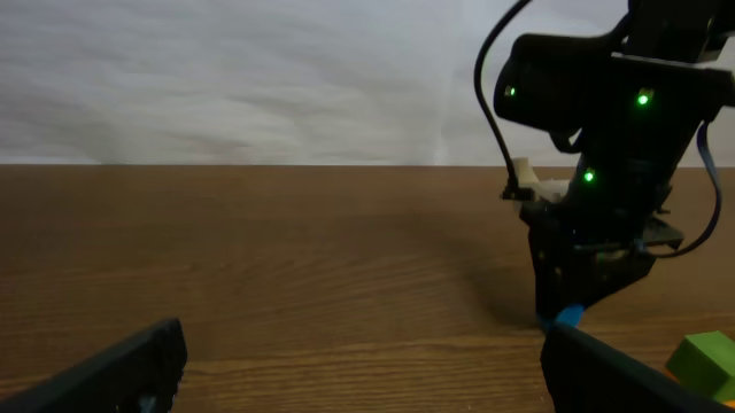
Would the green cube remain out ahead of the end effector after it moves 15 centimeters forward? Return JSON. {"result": false}
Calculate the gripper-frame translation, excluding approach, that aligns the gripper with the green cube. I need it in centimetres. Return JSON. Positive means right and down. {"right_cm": 20.0, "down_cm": 10.4}
